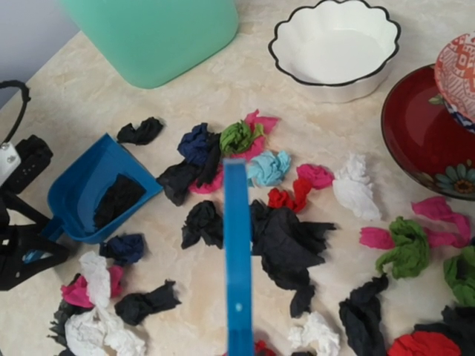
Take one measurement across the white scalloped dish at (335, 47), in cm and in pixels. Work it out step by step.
Actual size ≈ 13.5 cm
Edges: (269, 51), (398, 51)
Size in the image = 398 - 269 = 129 px
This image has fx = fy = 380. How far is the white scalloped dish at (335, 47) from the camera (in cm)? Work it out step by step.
Depth = focal length · actual size / size in the image = 380 · 13.5 / 129 = 39.8 cm
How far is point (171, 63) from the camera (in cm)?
47.0
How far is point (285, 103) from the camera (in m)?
0.417
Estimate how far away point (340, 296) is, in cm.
29.8
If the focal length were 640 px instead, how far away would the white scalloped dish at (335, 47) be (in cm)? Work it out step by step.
Depth = focal length · actual size / size in the image = 640 · 13.5 / 129 = 67.0 cm
